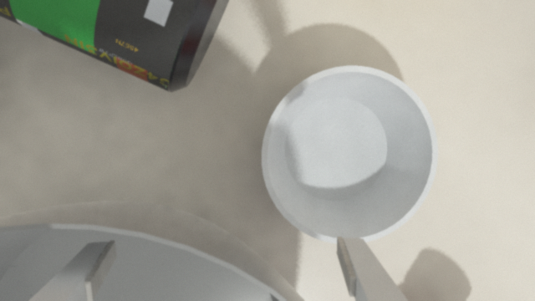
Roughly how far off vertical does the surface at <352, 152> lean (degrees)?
90°
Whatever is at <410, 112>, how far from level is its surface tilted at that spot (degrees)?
71°
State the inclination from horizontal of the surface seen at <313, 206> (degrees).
65°
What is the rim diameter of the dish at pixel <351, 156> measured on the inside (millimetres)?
65 millimeters
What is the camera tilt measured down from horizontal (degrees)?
82°
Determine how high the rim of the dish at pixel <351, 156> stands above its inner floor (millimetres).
25 millimeters
